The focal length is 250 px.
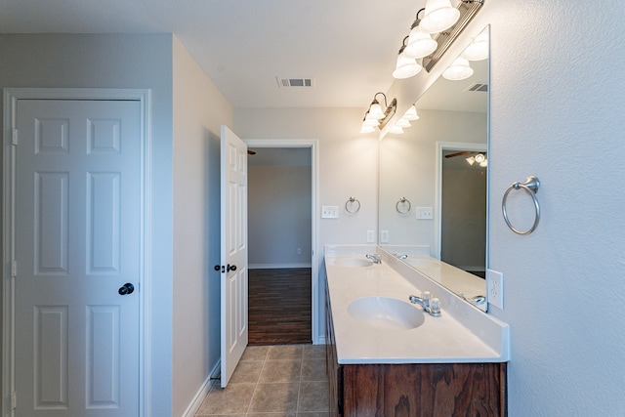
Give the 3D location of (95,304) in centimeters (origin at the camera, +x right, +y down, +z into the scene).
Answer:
(-127, 56, 149)

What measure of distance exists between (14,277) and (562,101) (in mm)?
2620

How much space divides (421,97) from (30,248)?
2504mm

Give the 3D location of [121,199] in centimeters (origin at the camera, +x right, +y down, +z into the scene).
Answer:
(-113, -5, 150)

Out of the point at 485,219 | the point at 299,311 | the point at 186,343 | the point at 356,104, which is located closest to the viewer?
the point at 485,219

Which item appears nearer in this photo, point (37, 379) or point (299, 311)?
point (37, 379)

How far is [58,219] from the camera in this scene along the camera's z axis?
1491 millimetres

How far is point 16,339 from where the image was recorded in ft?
4.86

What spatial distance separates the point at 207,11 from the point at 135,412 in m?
2.30

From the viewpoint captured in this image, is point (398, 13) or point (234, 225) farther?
point (234, 225)

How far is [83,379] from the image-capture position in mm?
1493

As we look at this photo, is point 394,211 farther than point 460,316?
Yes

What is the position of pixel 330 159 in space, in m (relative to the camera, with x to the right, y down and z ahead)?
(0.19, -0.50, 2.62)

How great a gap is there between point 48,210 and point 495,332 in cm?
231

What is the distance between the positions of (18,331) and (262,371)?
5.27ft

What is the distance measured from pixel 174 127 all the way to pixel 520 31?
1665 mm

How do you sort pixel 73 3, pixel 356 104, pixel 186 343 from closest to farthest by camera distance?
pixel 73 3 → pixel 186 343 → pixel 356 104

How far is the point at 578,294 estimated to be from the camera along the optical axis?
64 cm

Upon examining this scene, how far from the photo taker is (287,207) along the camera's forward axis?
583 centimetres

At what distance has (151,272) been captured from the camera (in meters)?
1.50

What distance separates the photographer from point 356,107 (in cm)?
263

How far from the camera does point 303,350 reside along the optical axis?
2.49 metres

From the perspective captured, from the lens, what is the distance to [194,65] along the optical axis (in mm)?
1820
